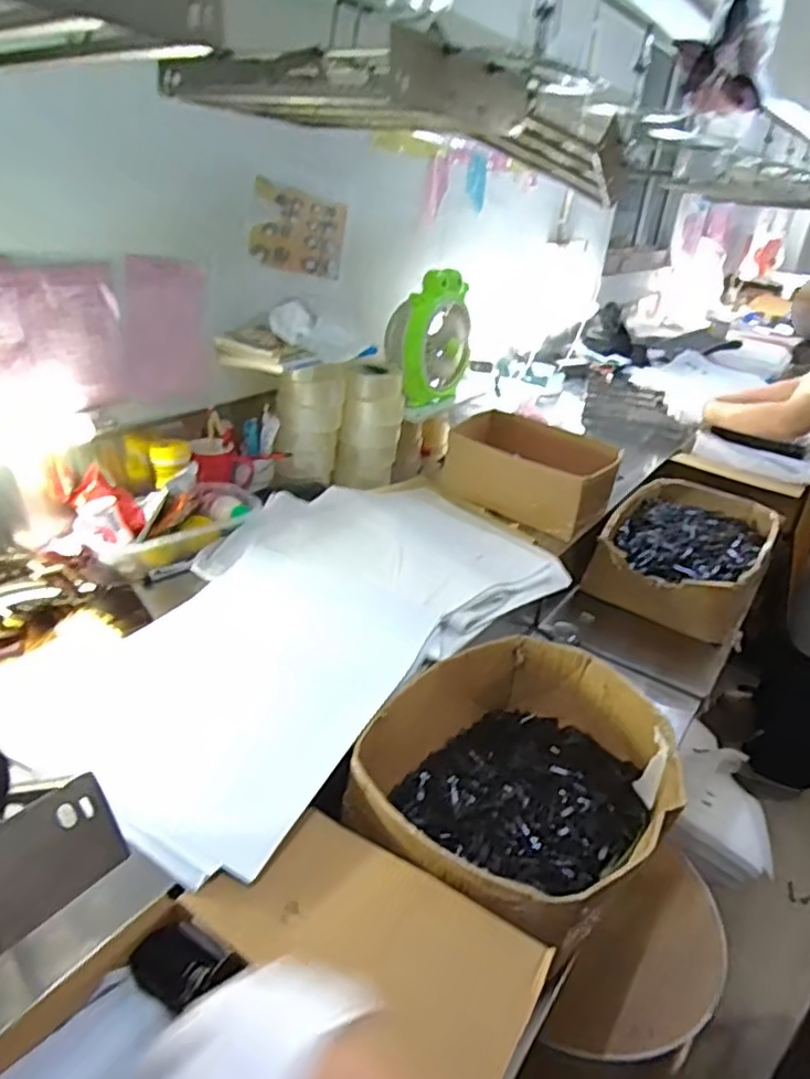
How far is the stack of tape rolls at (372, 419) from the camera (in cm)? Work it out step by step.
Edge pixels: (378, 370), (362, 490)
Physical size ~ 23.7 cm
Size in pixels = sqrt((378 - 362)**2 + (490 - 370)**2) = 121 px
Focal length ~ 690 px
Distance = focal length * physical size / size in pixels = 690 * 23.7 / 121 = 135.1 cm
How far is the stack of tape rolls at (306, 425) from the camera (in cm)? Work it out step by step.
Edge pixels: (312, 366), (305, 485)
Physical size ~ 22.1 cm
Size in pixels = sqrt((312 - 305)**2 + (485 - 366)**2) = 119 px
Distance = focal length * physical size / size in pixels = 690 * 22.1 / 119 = 128.1 cm
